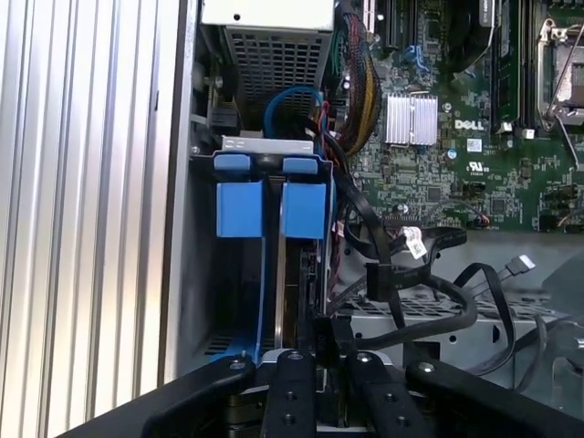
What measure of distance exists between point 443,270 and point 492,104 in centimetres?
15.2

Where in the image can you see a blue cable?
[270,113]

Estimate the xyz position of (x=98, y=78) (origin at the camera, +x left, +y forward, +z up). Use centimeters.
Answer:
(18.2, 33.4, 13.6)

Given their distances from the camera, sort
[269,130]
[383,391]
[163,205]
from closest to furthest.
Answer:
1. [383,391]
2. [269,130]
3. [163,205]

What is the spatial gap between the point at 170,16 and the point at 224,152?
249mm

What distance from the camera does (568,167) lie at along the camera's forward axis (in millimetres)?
316

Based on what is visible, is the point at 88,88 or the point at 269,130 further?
the point at 88,88

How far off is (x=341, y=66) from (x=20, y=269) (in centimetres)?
33.3

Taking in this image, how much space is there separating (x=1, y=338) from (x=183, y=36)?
0.323 metres

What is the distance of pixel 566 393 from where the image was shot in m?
0.182

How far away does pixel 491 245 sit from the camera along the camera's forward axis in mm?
323

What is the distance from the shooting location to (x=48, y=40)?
0.333m

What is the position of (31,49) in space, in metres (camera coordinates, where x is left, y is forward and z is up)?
(0.243, 0.332, 0.162)

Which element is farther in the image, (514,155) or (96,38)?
(96,38)

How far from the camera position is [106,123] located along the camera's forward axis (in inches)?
13.06

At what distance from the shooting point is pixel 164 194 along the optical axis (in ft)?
1.086

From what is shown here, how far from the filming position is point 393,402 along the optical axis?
0.084 meters

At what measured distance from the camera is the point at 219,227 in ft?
0.562
